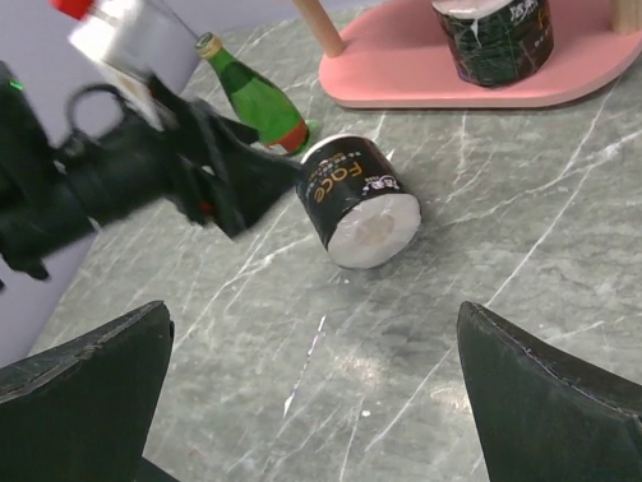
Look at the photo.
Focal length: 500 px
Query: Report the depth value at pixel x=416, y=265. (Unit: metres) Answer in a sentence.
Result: Pixel x=416, y=265 is at a depth of 0.503 m.
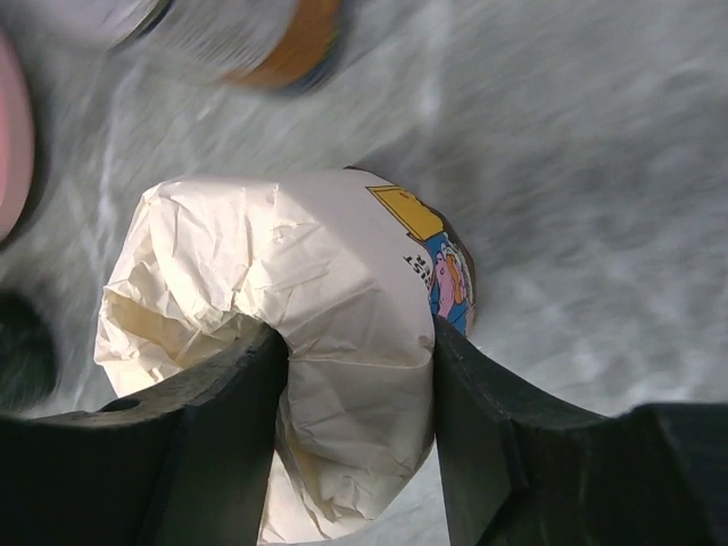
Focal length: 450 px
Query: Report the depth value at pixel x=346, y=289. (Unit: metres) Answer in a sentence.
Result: Pixel x=346, y=289 is at a depth of 0.112 m.
